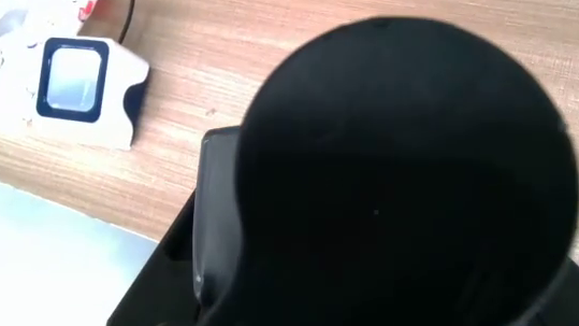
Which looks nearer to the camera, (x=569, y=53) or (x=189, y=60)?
(x=569, y=53)

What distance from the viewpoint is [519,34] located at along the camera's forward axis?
0.364 meters

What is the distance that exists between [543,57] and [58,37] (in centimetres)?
52.6

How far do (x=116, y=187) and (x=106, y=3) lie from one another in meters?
0.252

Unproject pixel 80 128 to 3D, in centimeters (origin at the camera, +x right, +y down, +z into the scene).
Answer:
(-22.9, -3.8, 39.6)

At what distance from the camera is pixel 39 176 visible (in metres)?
0.456

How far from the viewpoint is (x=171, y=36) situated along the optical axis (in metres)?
0.460

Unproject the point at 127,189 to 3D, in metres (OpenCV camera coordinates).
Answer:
(-0.193, 0.032, 0.427)

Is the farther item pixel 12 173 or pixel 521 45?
pixel 12 173

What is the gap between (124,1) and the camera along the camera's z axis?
1.584 feet

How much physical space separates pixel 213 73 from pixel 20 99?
0.247m

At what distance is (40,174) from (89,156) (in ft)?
0.233

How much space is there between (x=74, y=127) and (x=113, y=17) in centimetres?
17.3

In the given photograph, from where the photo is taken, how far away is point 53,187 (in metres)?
0.448

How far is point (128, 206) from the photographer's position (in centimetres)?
42.3

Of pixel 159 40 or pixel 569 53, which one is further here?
pixel 159 40

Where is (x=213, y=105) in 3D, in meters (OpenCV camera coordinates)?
(-0.090, -0.068, 0.426)

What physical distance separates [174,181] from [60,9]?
0.232 m

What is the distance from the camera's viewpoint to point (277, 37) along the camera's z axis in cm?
42.7

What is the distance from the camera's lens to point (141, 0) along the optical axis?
481 mm

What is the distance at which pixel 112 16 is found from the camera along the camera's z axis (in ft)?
1.571
